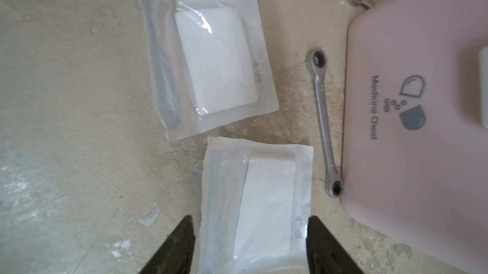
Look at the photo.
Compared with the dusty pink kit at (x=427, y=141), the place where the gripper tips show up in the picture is lower.
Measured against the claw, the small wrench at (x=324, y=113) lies right.
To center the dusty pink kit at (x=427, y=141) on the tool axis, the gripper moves 4.9 inches to the right and 0.4 inches up.
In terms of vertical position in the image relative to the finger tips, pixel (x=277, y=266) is further down.
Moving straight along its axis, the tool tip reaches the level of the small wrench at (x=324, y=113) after 4.5 inches.
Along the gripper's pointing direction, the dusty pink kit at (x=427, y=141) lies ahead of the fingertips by 2.1 inches.
